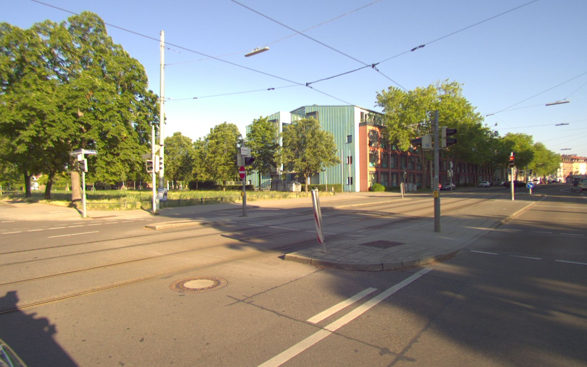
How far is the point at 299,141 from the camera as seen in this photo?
41.2 metres

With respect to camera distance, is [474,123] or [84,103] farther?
[474,123]

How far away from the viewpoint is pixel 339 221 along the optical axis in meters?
13.4

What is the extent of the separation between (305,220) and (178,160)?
52.4 metres

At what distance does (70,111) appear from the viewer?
62.9 feet

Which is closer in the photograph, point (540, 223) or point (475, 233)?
point (475, 233)

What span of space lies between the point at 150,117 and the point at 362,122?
37.3 m

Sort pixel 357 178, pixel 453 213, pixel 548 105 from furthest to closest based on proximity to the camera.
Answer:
pixel 357 178 > pixel 548 105 > pixel 453 213

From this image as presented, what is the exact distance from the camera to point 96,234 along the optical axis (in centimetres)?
1055

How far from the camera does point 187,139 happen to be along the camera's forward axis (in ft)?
210

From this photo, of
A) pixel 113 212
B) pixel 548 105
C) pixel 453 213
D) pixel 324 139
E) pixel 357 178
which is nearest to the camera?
pixel 453 213

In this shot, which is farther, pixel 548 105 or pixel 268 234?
pixel 548 105

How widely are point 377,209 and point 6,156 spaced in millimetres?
36646

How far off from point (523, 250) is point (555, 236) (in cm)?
289

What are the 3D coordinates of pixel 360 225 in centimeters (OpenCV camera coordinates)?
(237, 145, 1234)

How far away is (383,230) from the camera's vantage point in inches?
433

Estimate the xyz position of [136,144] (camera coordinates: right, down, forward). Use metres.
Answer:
(-10.93, -2.59, 23.22)

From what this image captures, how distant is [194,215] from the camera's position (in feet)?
59.4

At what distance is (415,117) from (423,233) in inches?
1726

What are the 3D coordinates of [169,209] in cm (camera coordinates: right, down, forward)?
(-788, 160, 2145)

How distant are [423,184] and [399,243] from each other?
219 feet

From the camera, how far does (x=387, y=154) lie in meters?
59.5

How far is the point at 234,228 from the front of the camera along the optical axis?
11.5 meters
